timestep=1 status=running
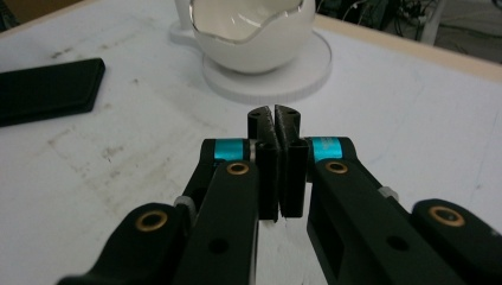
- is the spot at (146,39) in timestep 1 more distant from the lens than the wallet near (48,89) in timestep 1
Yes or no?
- Yes.
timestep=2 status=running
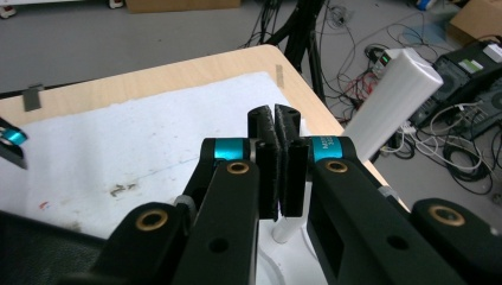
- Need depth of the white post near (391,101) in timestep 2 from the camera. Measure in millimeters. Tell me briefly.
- About 111 millimeters from the camera.
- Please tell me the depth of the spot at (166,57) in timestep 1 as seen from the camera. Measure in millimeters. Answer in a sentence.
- It's roughly 364 millimeters from the lens.
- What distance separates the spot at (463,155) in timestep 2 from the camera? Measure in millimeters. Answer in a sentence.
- Its depth is about 1273 millimeters.
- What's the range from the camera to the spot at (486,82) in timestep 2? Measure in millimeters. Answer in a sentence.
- Its depth is about 1165 millimeters.
